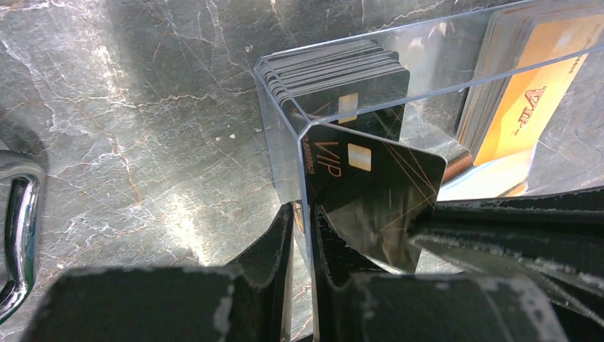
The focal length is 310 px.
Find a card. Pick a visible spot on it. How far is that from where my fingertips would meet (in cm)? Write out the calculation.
Where the fingertips would meet: at (302, 210), depth ≈ 14.9 cm
Card: at (374, 178), depth ≈ 12.5 cm
Ahead = object depth - fingertip depth = 12.5 - 14.9 = -2.4 cm
Right of the fingertips ≈ 2.9 cm
Down from the fingertips ≈ -1.6 cm
Distance = √(ahead² + right² + down²) = √((-2.4)² + 2.9² + (-1.6)²) = 4.1 cm
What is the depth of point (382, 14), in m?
0.148
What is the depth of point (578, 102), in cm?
26.2
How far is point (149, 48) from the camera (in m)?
0.121
